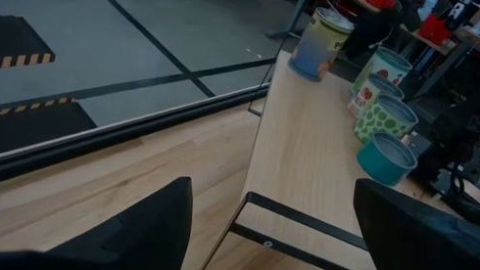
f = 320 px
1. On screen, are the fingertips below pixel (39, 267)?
No
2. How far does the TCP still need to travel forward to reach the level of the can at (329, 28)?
0.400 m
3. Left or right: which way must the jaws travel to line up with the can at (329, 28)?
Right
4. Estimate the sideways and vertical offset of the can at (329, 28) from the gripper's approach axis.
Right: 0.106 m, up: 0.051 m
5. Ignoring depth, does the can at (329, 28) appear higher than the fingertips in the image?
Yes
